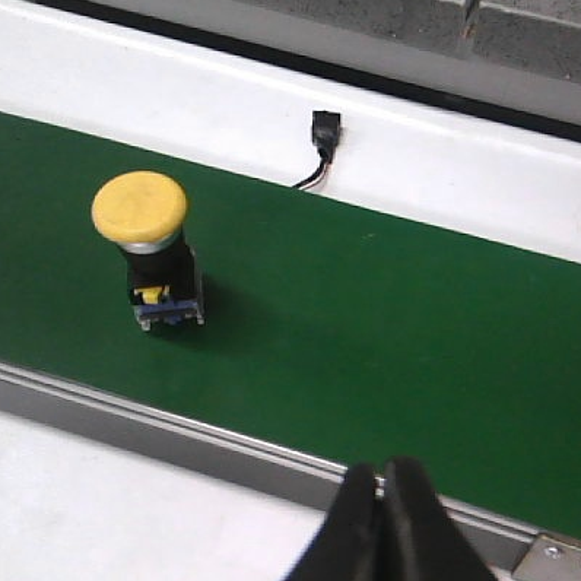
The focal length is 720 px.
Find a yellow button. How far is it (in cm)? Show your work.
Position in the image: (139, 208)
Edges: (92, 207), (186, 207)
Apparent size = 186 − 92 = 94 px
Actual size ≈ 3.5 cm
Depth = focal length × actual size / apparent size = 720 × 3.5 / 94 = 26.8 cm
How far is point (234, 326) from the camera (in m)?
0.353
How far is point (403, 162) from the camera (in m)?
0.514
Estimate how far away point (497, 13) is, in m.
0.462
